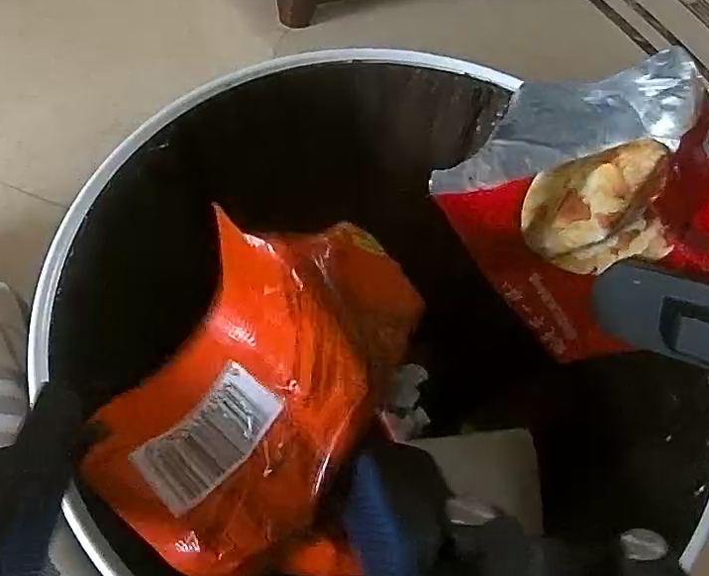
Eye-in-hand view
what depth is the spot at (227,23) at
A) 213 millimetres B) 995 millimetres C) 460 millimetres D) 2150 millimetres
B
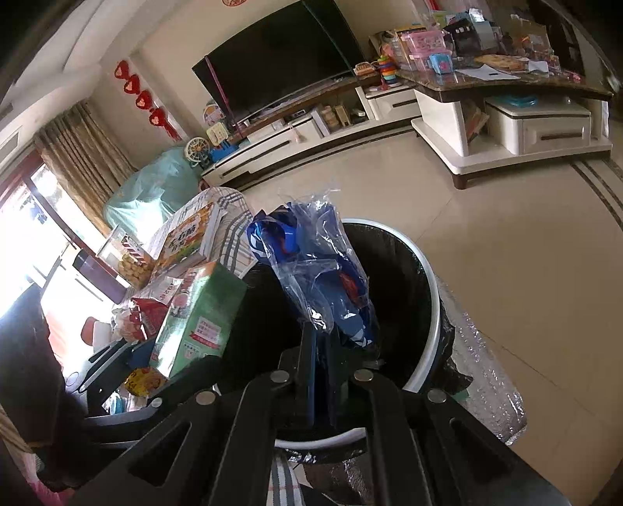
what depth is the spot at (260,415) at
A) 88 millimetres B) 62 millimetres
B
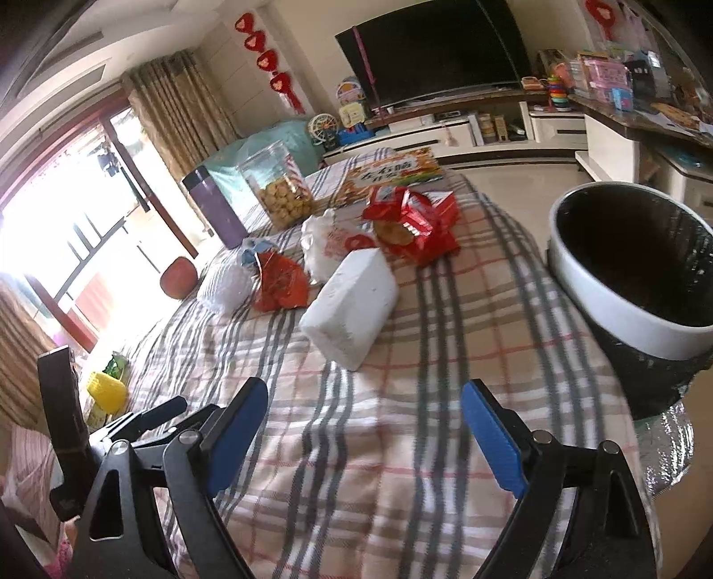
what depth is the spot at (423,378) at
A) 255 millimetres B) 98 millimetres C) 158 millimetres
C
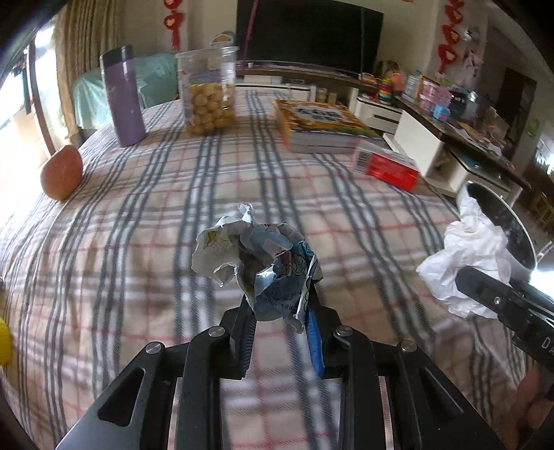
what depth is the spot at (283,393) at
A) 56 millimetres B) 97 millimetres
B
